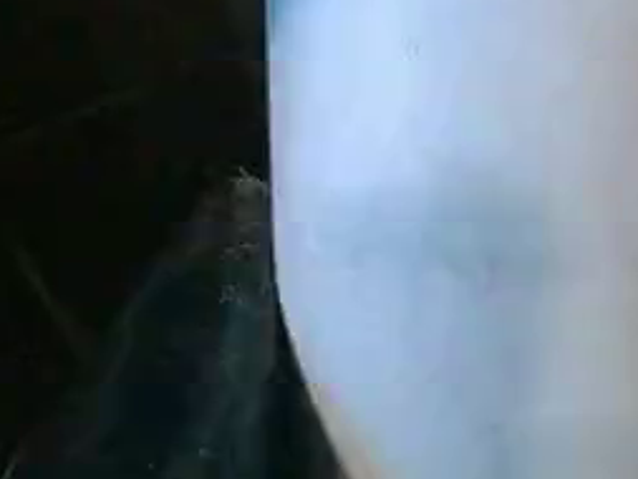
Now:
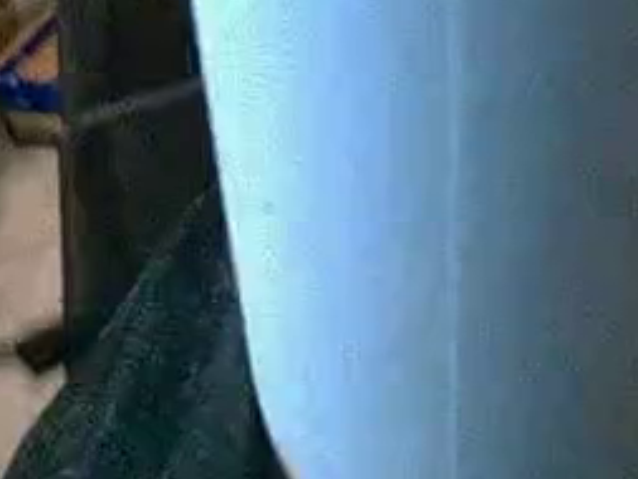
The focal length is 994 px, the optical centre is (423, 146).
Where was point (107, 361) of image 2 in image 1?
on the gripper
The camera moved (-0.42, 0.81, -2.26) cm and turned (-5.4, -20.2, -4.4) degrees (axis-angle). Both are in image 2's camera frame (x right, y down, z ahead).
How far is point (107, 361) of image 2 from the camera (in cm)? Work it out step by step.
In image 1: it moves with the camera, so can't triangulate
Estimated depth ≈ 6.8 cm
